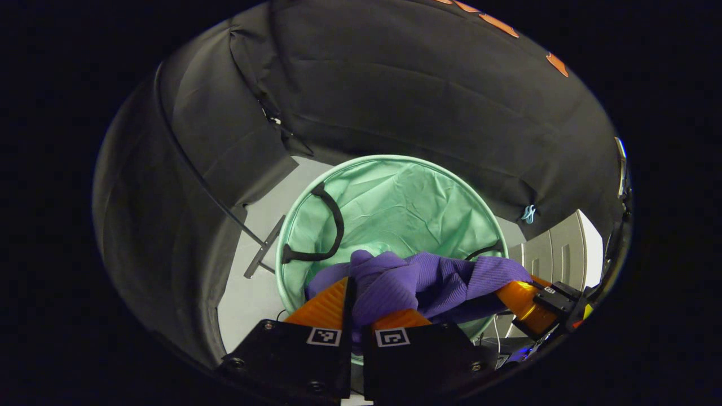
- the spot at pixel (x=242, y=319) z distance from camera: 35.9 centimetres
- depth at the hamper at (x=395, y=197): 30.0 centimetres
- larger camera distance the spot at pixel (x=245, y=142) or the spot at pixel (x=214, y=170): the spot at pixel (x=245, y=142)
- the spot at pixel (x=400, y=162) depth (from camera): 25.3 centimetres
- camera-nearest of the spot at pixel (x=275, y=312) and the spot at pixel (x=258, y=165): the spot at pixel (x=275, y=312)
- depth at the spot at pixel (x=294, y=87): 49.3 centimetres
